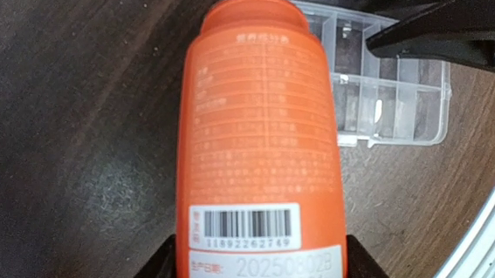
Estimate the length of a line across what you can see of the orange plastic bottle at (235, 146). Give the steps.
Real size ≈ 4.5 cm
Edge pixels: (179, 146), (337, 146)
Size in the image = 337 - 179 = 158 px
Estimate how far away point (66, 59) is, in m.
0.14
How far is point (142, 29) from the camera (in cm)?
14.8
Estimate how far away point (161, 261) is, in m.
0.07
